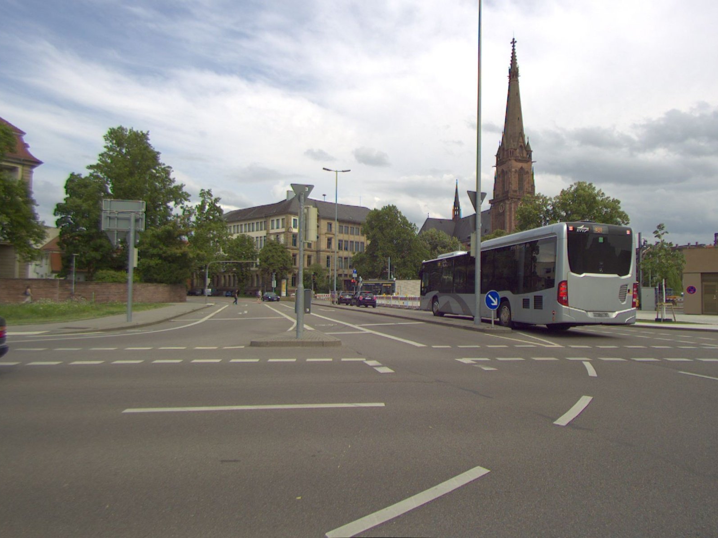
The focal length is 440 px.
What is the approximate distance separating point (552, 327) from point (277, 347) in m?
9.35

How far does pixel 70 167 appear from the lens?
76.7 meters

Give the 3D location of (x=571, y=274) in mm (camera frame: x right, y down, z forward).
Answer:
(5822, 133, 11780)

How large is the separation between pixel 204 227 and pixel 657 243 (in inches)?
2103

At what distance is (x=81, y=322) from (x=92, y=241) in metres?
64.4

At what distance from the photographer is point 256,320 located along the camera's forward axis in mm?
18669

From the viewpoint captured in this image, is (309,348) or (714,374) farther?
(309,348)

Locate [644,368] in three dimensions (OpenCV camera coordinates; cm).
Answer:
(477, 160, 709)

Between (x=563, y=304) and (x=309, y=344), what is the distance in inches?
275

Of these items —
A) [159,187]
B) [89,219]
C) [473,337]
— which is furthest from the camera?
[89,219]

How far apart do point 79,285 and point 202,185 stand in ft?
78.8

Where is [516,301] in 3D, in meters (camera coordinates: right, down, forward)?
(5.10, 1.01, 13.96)

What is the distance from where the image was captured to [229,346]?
9.48 meters

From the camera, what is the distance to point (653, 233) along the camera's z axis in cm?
2588

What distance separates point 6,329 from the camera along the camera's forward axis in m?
6.41

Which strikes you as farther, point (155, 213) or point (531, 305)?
point (155, 213)

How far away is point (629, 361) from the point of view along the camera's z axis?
308 inches

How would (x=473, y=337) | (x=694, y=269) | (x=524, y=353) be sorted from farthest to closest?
(x=694, y=269) → (x=473, y=337) → (x=524, y=353)

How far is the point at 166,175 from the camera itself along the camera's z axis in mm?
60152

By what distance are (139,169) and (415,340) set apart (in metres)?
64.2

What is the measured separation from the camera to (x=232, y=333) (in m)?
12.9

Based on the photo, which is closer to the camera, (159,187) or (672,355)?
(672,355)

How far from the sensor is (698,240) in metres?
29.7
